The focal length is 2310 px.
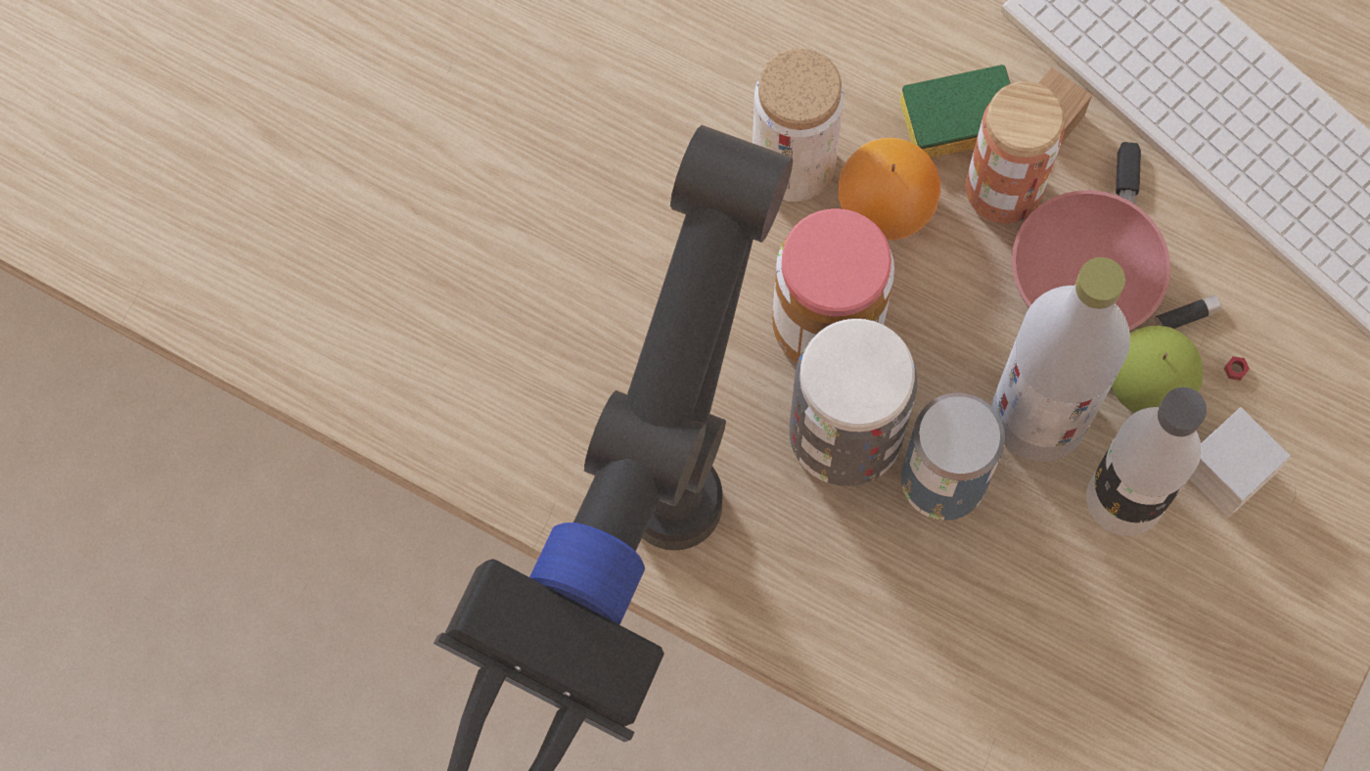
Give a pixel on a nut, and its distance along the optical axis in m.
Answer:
(1239,362), 1.803 m

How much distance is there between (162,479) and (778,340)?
2.949 feet

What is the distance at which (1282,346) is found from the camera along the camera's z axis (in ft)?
5.95

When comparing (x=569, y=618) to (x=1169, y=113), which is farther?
(x=1169, y=113)

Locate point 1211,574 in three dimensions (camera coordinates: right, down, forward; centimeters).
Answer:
(40.0, 14.4, 175.6)

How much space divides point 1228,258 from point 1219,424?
5.43 inches

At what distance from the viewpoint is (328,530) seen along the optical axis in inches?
95.28

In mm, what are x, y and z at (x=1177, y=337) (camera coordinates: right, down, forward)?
(373, -37, 1753)

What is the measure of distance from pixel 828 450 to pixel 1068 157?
1.149ft

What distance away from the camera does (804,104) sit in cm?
171.4

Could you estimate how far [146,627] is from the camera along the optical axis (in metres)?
2.39

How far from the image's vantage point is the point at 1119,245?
183.3cm

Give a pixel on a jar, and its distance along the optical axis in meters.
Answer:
[1015, 152], 1.716 meters

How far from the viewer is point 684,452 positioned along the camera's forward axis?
1.42 m

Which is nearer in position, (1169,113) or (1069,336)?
(1069,336)

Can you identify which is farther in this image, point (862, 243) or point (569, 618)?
point (862, 243)

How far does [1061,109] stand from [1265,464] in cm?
30.6

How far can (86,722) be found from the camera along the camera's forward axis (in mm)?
2361

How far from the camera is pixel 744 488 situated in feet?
5.84
